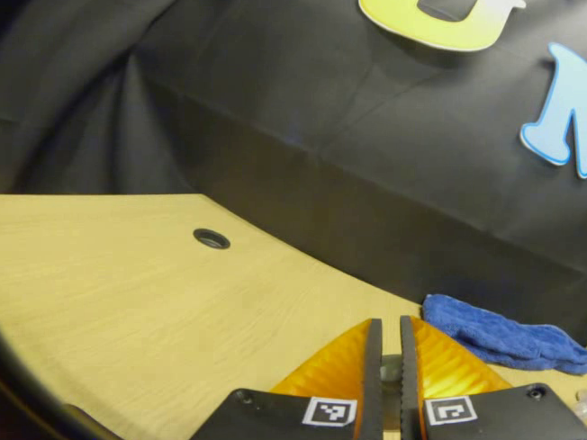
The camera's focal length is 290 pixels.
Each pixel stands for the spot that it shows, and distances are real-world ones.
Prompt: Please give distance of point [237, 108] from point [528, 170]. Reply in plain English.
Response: The Euclidean distance from point [237, 108] to point [528, 170] measures 549 millimetres.

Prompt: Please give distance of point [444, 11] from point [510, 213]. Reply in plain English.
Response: The Euclidean distance from point [444, 11] to point [510, 213] measures 497 millimetres.

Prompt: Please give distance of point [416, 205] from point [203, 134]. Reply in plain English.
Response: The Euclidean distance from point [416, 205] to point [203, 134] measures 421 millimetres.

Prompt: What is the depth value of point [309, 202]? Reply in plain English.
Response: Point [309, 202] sits 499 millimetres from the camera.

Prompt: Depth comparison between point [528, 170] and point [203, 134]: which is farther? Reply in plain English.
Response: Of point [528, 170] and point [203, 134], the more distant from the viewpoint is point [203, 134].

